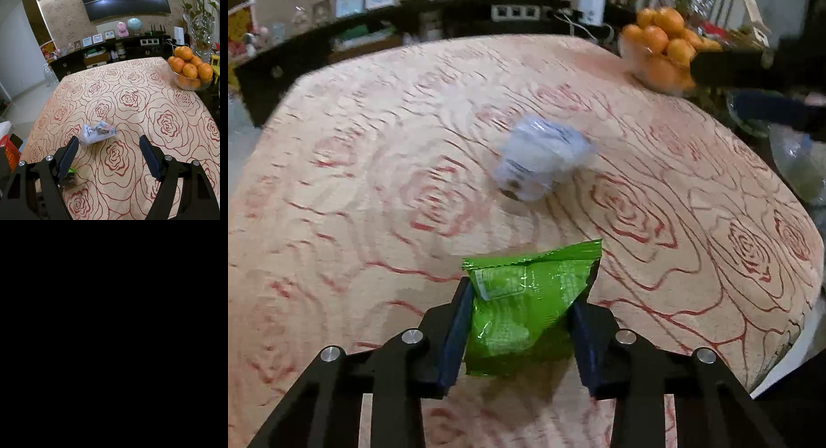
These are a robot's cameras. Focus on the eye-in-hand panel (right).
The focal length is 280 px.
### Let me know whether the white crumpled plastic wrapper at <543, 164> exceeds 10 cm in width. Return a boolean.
false

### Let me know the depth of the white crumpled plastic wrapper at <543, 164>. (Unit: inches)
~6.6 in

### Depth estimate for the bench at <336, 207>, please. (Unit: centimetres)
~18.0 cm

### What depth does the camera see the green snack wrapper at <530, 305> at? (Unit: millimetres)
~106 mm

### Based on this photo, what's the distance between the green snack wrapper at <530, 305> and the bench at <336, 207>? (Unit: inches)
~6.5 in

